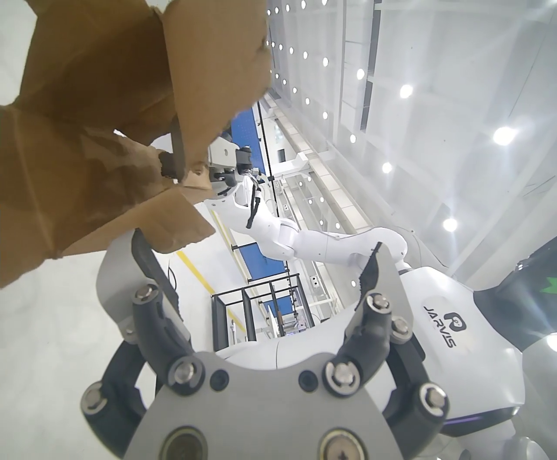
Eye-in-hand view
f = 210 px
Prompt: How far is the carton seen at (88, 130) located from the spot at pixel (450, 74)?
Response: 4.73 meters

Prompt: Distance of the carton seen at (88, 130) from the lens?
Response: It's roughly 0.11 meters from the lens.

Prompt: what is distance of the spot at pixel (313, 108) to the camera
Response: The camera is 6.38 meters from the spot at pixel (313, 108).

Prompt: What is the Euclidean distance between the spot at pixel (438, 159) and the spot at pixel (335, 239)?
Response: approx 4.36 meters

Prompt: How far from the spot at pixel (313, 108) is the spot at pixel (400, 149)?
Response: Approximately 3.36 meters.

